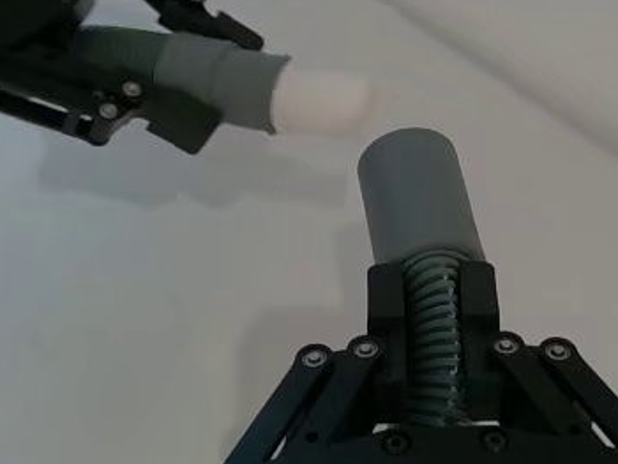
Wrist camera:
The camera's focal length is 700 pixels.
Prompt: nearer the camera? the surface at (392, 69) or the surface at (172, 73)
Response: the surface at (172, 73)

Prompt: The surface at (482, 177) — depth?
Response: 33.8 cm

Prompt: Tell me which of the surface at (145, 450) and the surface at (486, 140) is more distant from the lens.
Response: the surface at (486, 140)

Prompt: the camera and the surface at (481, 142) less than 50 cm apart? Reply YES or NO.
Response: YES

